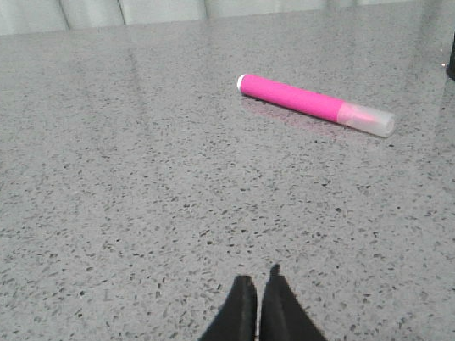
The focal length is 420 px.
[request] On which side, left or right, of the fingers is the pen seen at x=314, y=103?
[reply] right
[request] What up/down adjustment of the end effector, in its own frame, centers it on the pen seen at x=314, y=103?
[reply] Up by 0.024 m
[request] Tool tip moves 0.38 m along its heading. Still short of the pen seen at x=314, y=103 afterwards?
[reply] No
